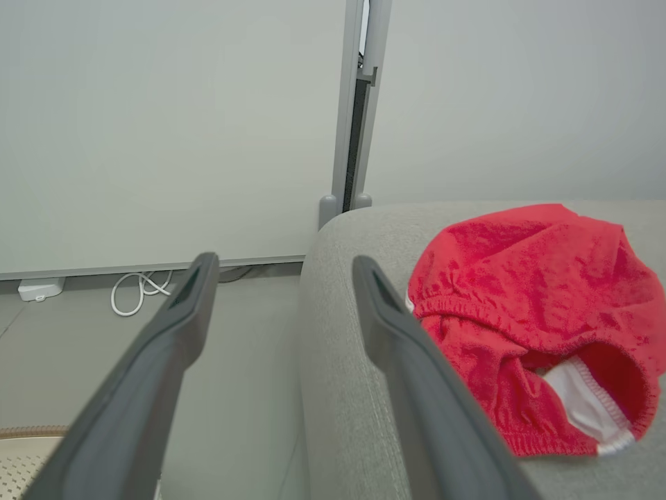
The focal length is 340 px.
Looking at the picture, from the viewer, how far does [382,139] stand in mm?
711

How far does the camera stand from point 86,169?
605 millimetres

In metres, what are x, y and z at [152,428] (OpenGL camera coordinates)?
(-0.034, -0.034, -0.060)

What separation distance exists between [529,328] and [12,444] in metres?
0.563

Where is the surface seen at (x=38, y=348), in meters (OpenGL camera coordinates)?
(-0.610, -0.206, -0.618)

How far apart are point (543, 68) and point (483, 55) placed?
132 mm

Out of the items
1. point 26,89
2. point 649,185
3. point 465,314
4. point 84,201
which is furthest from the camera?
point 649,185

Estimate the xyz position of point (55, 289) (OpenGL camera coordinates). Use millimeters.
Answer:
(-681, -97, -742)

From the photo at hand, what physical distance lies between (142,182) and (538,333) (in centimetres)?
69.0

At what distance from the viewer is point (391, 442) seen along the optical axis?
0.231m

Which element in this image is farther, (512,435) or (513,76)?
(513,76)

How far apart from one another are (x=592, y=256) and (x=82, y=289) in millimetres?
962

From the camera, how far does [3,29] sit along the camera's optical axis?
453 millimetres

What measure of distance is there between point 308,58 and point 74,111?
1.420 ft

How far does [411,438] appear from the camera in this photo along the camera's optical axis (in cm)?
6.8

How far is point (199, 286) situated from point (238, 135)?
2.031ft

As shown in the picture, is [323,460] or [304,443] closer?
[323,460]

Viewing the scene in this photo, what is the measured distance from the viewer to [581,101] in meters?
0.740

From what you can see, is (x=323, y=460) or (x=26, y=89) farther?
(x=26, y=89)

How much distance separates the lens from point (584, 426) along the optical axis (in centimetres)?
21.4

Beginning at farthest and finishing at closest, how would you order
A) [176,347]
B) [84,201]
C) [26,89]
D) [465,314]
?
1. [84,201]
2. [26,89]
3. [465,314]
4. [176,347]

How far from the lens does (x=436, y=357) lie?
7.4 centimetres

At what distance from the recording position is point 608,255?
0.275 meters
